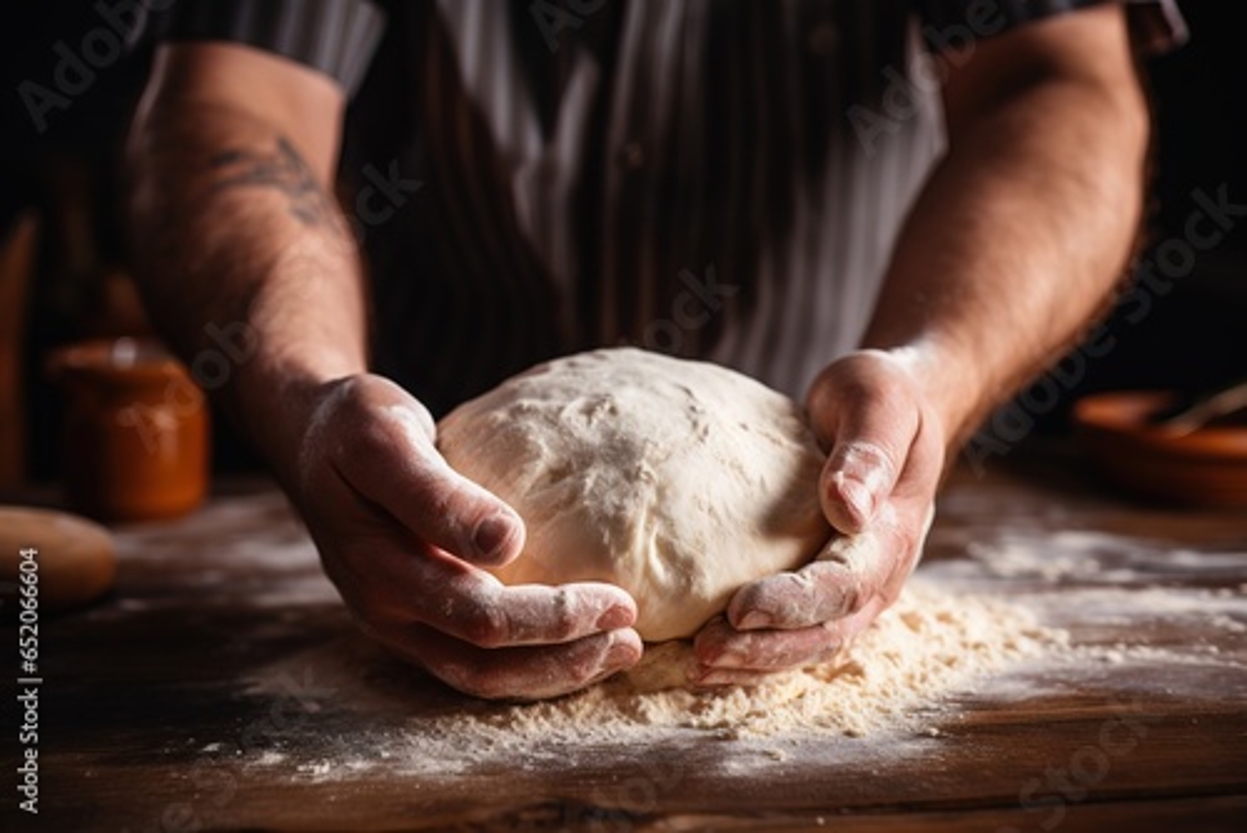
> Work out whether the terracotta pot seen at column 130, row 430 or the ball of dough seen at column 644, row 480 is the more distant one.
It's the terracotta pot.
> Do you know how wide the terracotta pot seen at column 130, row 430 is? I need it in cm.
Around 9.5 centimeters across.
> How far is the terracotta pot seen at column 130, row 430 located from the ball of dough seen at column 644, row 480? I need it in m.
Approximately 0.464 meters.
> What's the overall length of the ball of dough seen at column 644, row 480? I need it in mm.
Somewhere around 186 millimeters.
